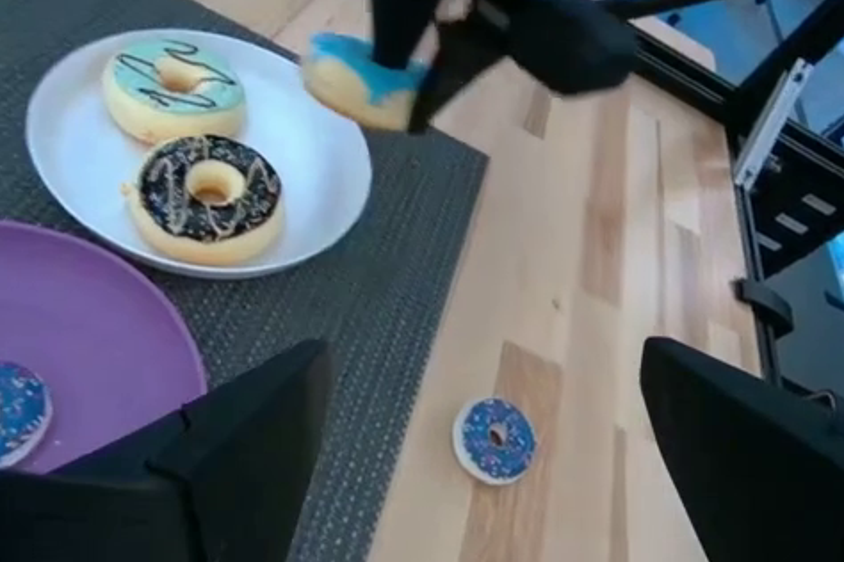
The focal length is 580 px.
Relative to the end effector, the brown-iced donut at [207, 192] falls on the left.
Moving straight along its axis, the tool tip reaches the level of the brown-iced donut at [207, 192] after 8.8 inches.
